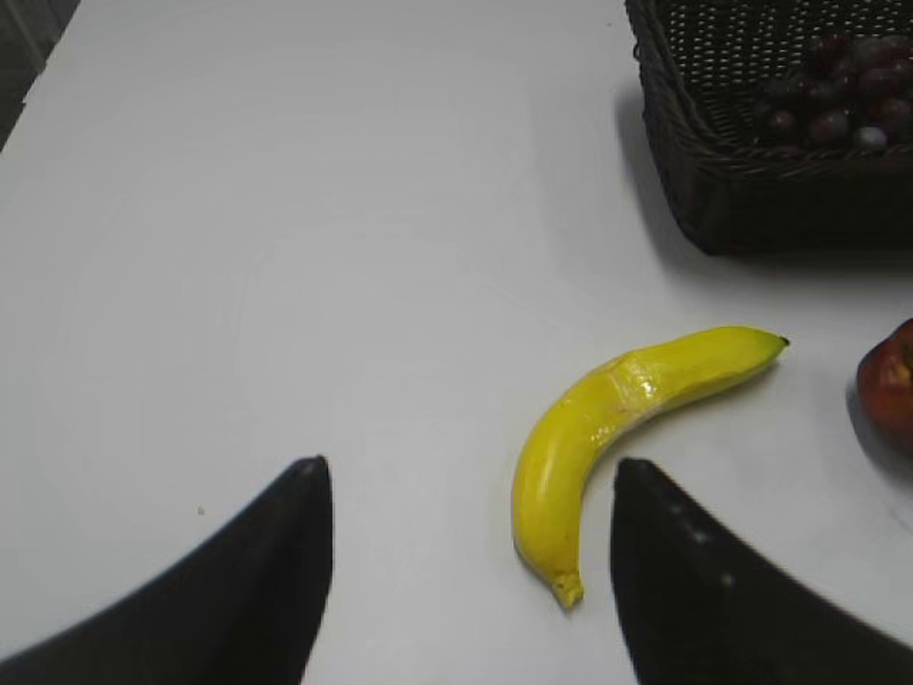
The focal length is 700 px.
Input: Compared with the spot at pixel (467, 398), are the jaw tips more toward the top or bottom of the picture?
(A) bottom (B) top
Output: A
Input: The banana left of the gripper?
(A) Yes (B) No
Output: B
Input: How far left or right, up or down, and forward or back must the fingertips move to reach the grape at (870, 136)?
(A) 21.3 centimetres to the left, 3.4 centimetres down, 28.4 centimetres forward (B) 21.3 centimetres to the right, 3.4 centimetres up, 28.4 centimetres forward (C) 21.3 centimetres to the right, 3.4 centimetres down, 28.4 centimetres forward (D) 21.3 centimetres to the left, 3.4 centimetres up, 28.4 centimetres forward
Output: B
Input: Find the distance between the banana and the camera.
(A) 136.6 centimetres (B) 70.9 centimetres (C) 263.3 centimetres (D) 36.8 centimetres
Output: D
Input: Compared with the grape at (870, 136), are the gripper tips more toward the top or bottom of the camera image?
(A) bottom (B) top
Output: A
